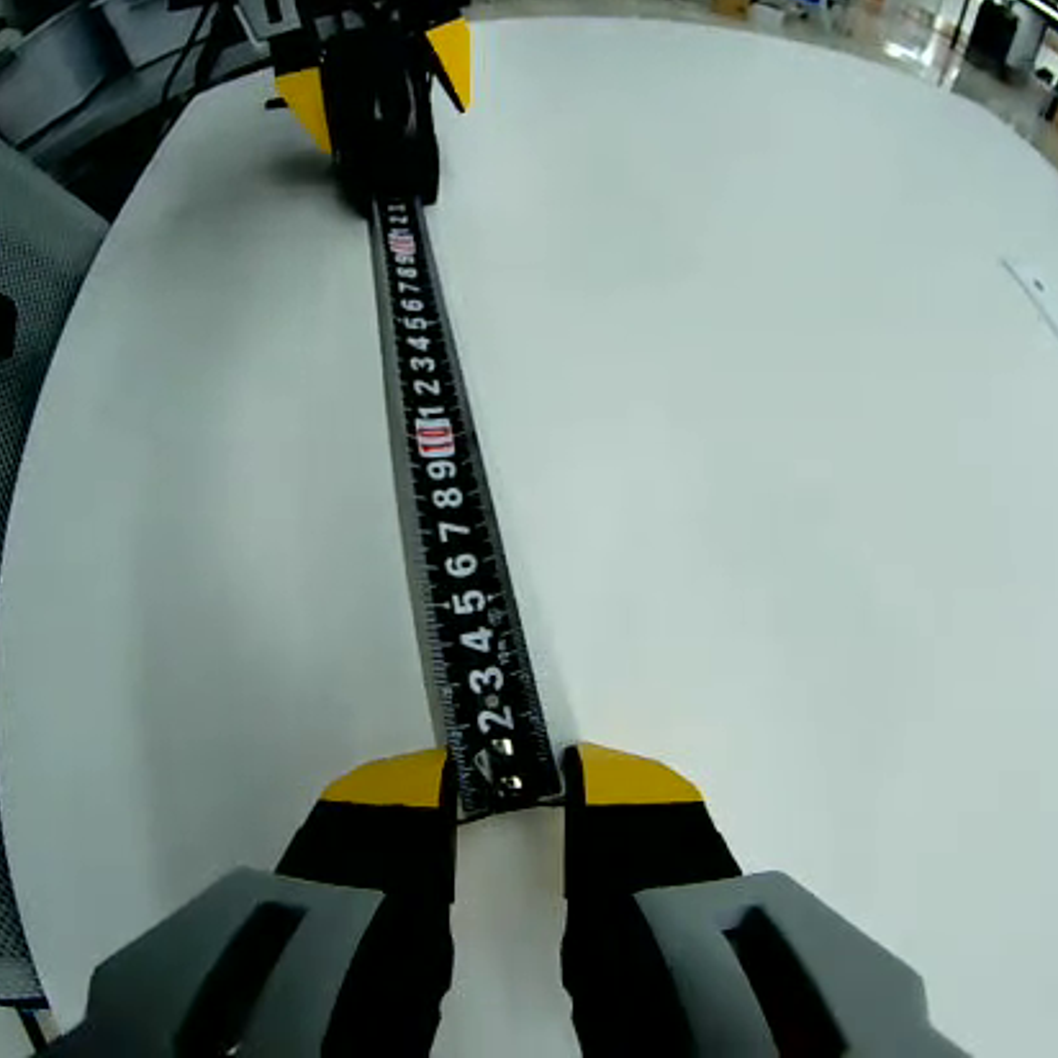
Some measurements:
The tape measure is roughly 2.4 cm across.
